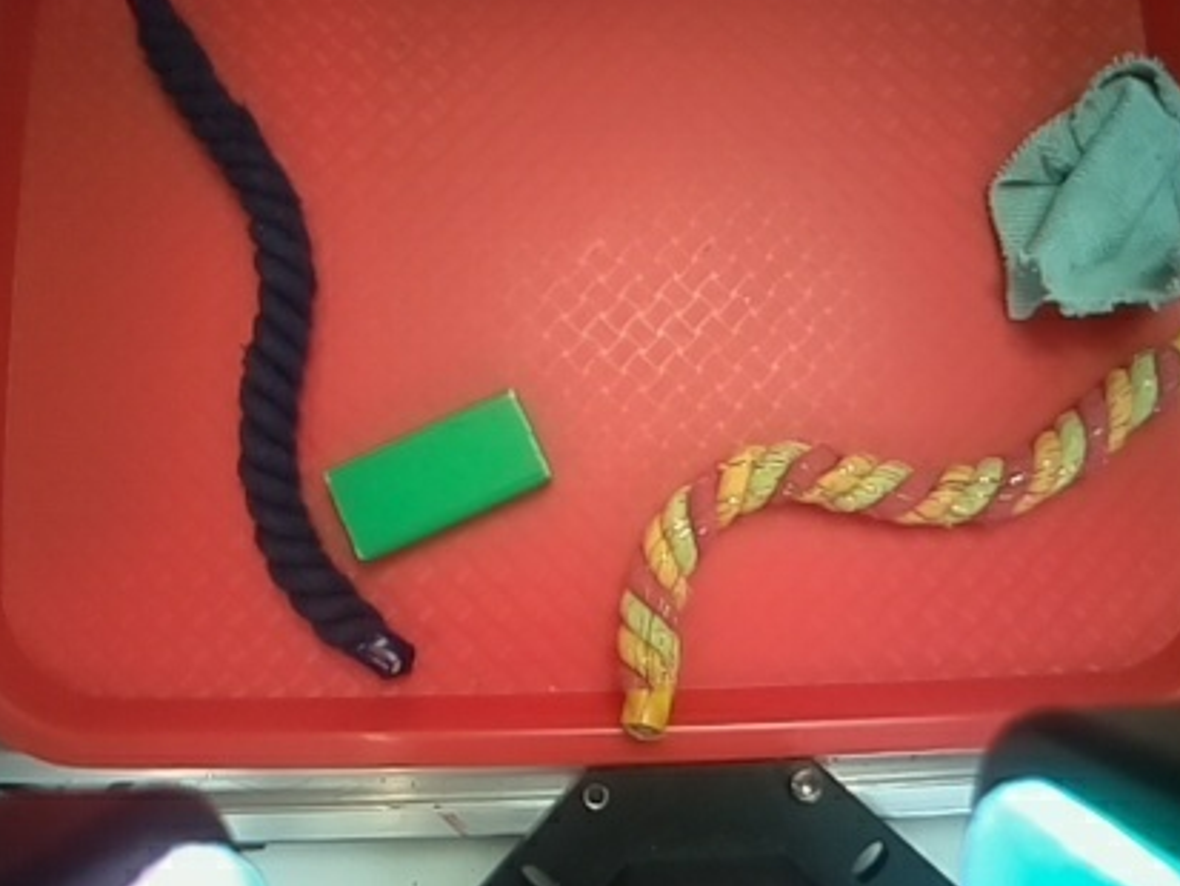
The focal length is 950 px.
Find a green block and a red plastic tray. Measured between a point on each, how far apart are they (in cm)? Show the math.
Green block: pixel (438, 475), depth ≈ 26.9 cm
Red plastic tray: pixel (618, 715), depth ≈ 26.1 cm
Gap across the image ≈ 8.4 cm
Depth gap = 26.9 − 26.1 = 0.8 cm
Total distance = √(gap across the image² + depth gap²) = √(8.4² + 0.8²) = 8.4 cm
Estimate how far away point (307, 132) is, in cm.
29.1
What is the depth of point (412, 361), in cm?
28.4
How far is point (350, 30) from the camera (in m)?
0.295
